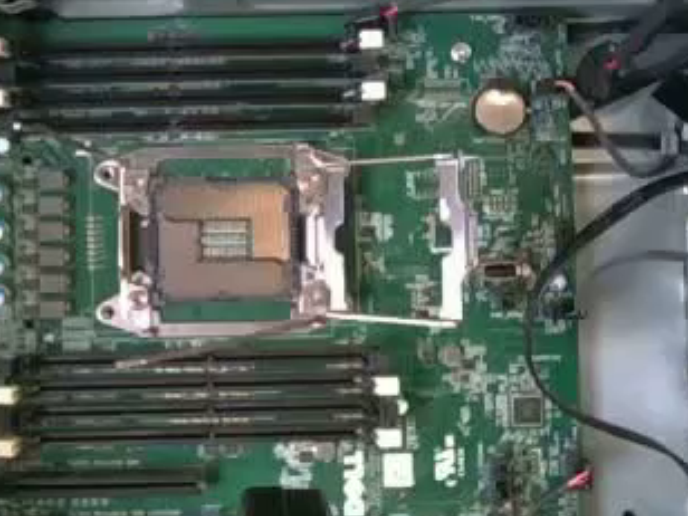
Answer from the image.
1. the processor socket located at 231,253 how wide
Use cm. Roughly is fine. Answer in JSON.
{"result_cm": 9}
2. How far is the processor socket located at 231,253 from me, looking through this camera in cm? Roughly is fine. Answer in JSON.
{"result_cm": 36}
